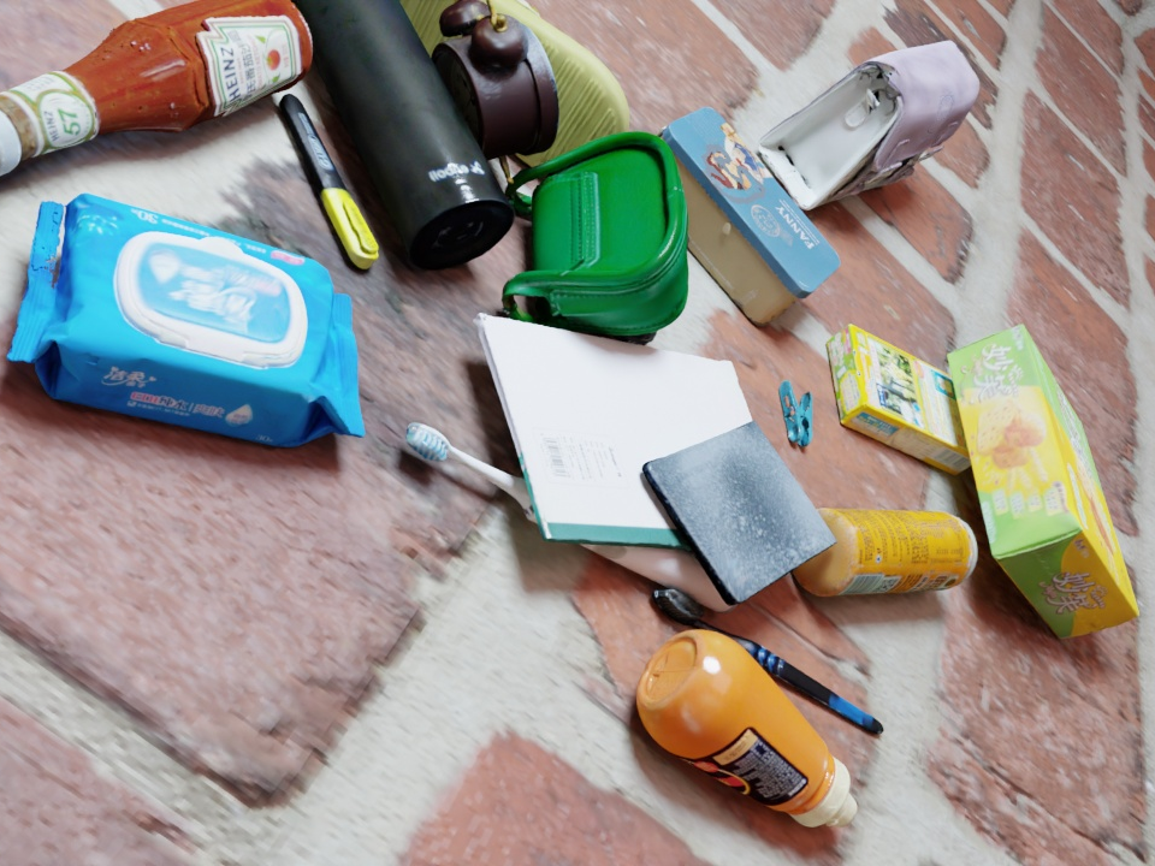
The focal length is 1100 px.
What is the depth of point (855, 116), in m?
0.986
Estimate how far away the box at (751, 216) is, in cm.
86.9
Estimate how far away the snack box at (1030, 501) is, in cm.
90.3
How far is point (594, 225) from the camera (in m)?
0.669
